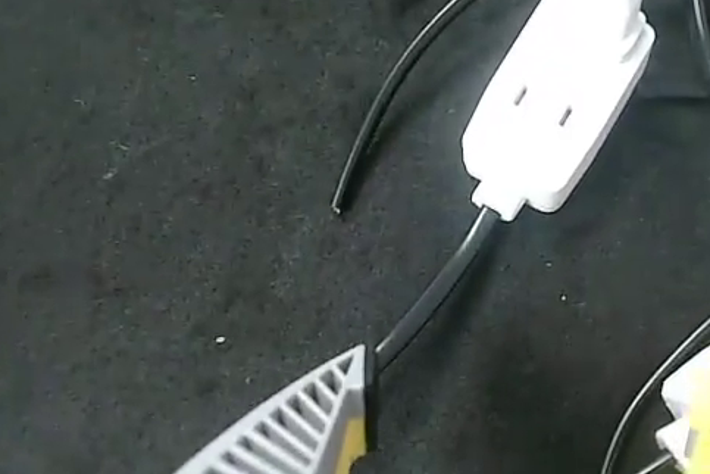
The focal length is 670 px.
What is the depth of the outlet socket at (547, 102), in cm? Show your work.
Actual size ≈ 3.1 cm
Endpoints: (495, 72), (606, 136)
Size in pixels = √((606 - 495)² + (136 - 72)²) = 128 px
Distance = focal length × actual size / size in pixels = 670 × 3.1 / 128 = 16.2 cm
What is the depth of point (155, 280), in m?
0.188
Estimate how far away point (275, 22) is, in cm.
20.4
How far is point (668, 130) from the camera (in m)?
0.175
